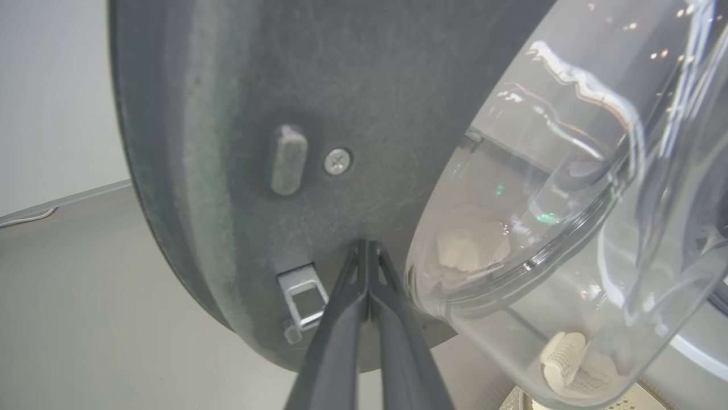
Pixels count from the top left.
Guess how far the spot at pixel column 126, row 292 is from the lens. (in cm) Answer in JSON.
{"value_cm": 51.0}
What's the spatial distance between the spot at pixel column 126, row 292 and the spot at pixel column 173, row 286? (in cm) Answer in JSON.
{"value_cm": 8.1}
The spot at pixel column 212, row 364 to the spot at pixel column 67, row 360, how far? (in cm) Answer in JSON.
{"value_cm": 23.1}
Going by depth from the camera, is the spot at pixel column 173, row 286 the nearer one relative to the spot at pixel column 212, row 364? Answer in JSON.
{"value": false}
Between the spot at pixel column 99, row 365 and the spot at pixel column 194, row 349, how far is it? (in cm) Answer in JSON.
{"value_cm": 14.4}
